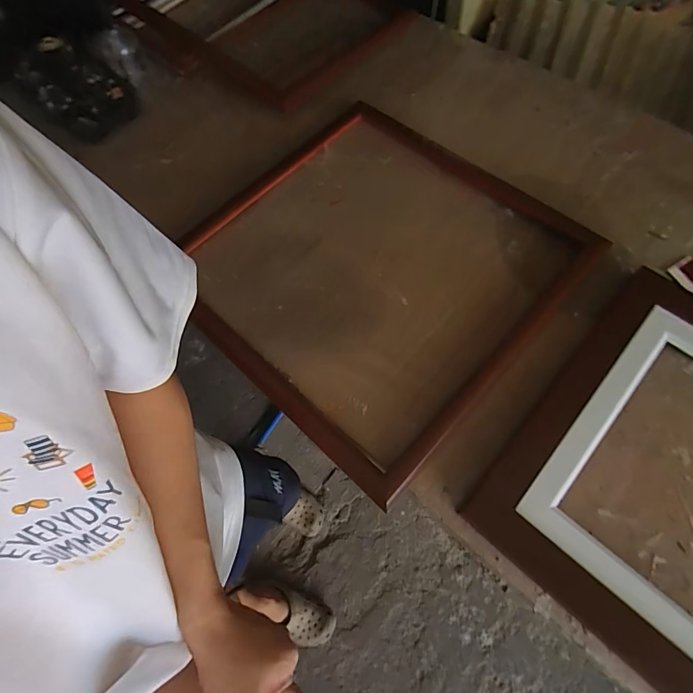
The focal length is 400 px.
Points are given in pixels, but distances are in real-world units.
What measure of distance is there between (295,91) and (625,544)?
39.89 inches

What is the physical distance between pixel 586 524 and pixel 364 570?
83.3 centimetres

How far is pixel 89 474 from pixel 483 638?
129.0cm

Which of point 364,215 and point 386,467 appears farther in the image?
point 364,215

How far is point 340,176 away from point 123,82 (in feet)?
1.944

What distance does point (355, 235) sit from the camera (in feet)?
2.384

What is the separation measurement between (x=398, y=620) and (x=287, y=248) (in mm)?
1083

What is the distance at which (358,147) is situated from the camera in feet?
2.699

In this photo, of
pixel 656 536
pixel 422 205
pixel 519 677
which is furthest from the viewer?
pixel 519 677

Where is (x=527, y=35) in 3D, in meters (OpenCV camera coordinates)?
(0.580, -0.999, 1.275)

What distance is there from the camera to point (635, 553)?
20.63 inches

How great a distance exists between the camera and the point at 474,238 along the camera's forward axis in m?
0.705

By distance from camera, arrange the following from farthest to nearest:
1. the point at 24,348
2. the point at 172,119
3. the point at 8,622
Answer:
the point at 172,119 > the point at 8,622 > the point at 24,348

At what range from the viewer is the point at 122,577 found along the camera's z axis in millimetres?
267

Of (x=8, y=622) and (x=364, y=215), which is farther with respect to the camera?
(x=364, y=215)

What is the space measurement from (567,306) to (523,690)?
1.068 meters

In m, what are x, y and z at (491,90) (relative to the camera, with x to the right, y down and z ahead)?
(0.322, -0.569, 0.883)

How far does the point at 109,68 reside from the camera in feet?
2.989

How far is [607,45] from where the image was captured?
1.301m

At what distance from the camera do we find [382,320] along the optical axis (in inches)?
26.53

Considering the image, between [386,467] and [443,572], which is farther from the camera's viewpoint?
[443,572]

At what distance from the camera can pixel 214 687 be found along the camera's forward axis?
310 millimetres

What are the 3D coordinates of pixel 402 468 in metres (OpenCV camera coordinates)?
(0.079, 0.173, 0.566)
